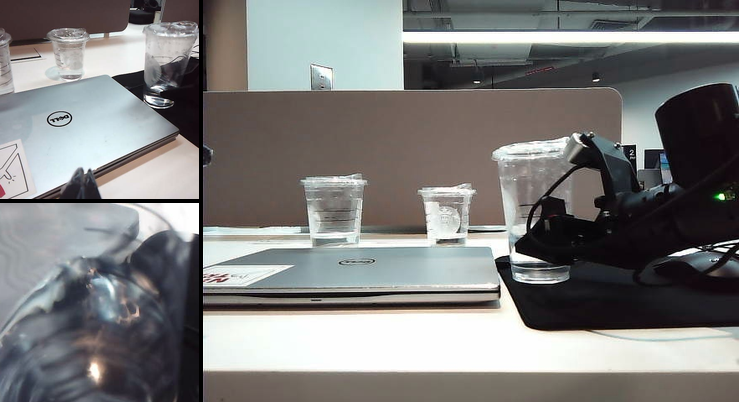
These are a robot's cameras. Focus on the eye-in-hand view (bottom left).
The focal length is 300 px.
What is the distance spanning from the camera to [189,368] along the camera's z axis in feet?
0.472

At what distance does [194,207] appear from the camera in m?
0.242

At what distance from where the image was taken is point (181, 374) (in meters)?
0.143

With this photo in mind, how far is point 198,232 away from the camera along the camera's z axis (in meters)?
0.219
